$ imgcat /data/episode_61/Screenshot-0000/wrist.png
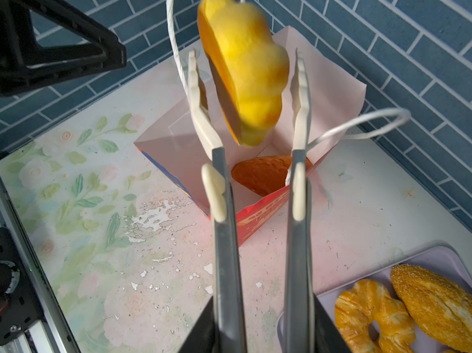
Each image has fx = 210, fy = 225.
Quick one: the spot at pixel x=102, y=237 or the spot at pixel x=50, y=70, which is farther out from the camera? the spot at pixel x=102, y=237
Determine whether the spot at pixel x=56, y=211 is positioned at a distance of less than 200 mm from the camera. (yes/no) no
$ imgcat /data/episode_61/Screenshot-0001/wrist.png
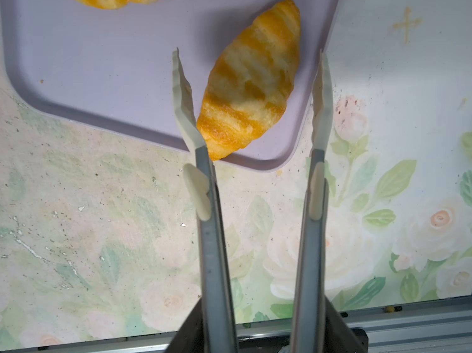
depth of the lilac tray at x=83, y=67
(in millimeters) 217 mm
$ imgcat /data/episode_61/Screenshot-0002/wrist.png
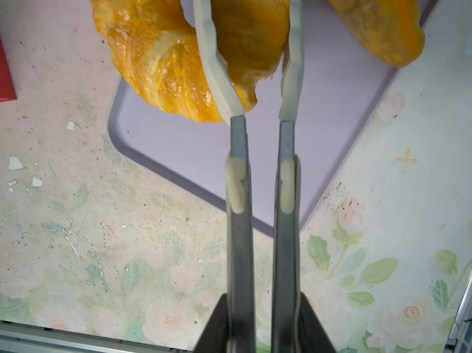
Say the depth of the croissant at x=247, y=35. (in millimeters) 125 mm
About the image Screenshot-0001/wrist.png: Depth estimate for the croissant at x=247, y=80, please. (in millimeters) 162 mm
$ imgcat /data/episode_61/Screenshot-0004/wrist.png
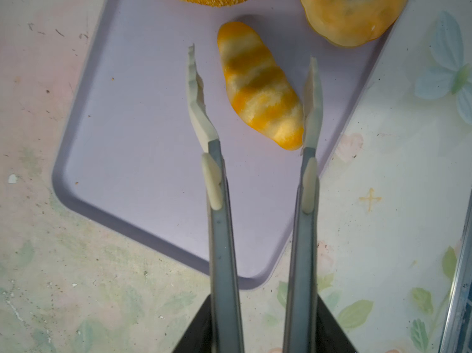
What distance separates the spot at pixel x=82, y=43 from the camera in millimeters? 252 mm
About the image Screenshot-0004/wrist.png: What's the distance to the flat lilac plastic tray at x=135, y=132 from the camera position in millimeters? 253 mm
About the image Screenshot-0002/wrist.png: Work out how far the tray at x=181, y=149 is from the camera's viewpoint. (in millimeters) 276 mm
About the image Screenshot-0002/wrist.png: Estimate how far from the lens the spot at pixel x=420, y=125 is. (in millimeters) 227 mm
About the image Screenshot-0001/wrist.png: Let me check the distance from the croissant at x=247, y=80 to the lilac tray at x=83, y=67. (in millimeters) 160 mm
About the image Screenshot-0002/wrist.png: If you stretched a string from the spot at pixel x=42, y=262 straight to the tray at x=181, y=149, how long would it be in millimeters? 275 mm
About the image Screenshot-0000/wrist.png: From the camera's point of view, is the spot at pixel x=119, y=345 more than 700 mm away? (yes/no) no
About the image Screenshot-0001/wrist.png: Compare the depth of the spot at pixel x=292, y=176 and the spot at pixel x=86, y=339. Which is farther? the spot at pixel x=86, y=339
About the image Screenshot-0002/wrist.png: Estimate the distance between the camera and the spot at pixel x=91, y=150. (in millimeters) 300 mm
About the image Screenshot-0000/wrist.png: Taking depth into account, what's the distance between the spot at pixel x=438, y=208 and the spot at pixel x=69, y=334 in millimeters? 770 mm
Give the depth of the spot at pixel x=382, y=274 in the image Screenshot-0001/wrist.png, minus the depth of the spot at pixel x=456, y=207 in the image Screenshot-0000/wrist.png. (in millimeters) -152 mm
